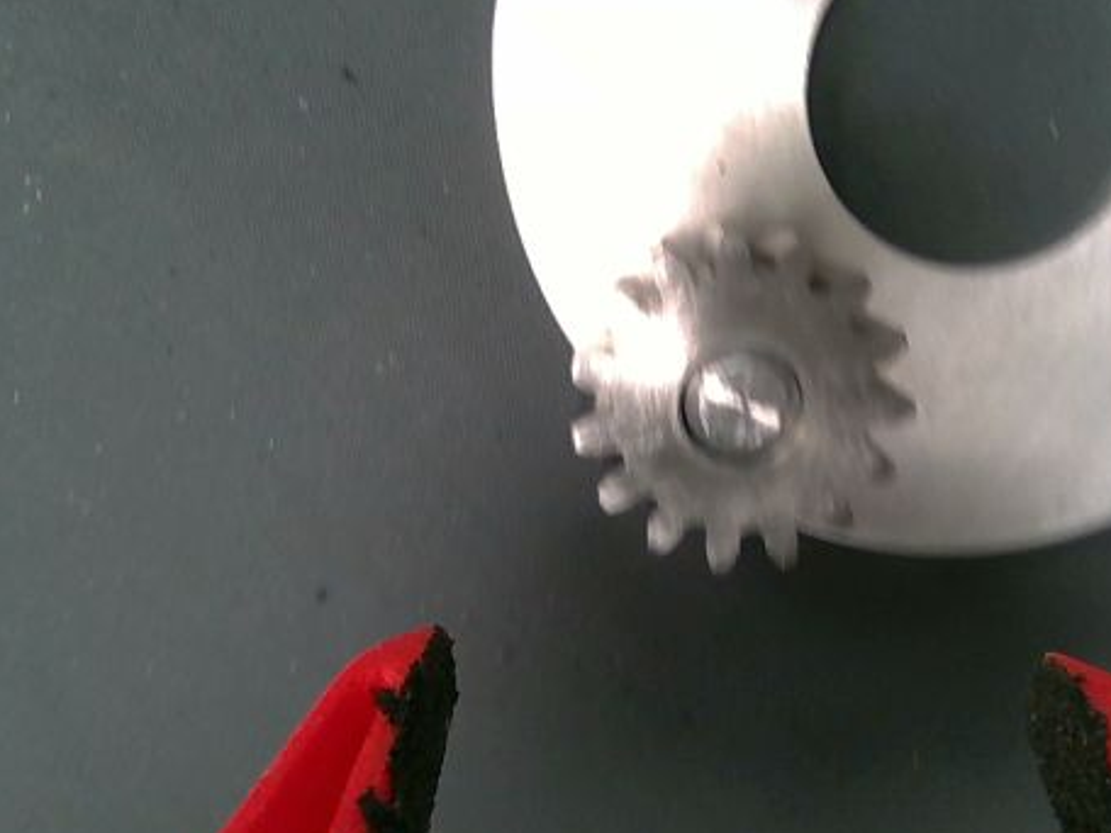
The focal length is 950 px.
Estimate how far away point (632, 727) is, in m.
0.16
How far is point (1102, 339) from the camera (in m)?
0.14
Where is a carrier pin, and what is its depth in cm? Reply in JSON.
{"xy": [739, 400], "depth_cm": 11.3}
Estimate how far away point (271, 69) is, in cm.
13.2
